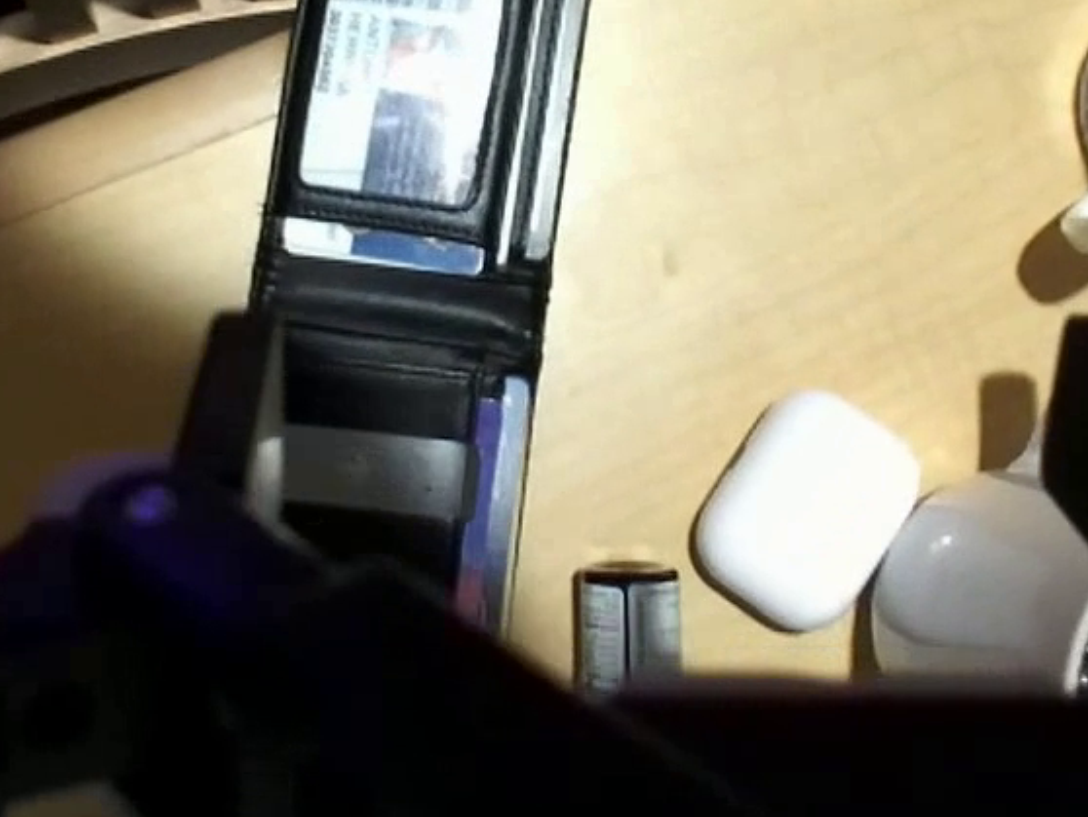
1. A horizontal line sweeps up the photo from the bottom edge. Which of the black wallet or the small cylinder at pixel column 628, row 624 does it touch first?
The small cylinder
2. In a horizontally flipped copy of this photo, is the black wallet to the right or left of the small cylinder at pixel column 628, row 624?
Right
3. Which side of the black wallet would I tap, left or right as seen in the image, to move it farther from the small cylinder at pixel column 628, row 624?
Right
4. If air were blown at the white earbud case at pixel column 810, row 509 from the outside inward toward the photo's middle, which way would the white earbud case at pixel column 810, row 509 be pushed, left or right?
Left
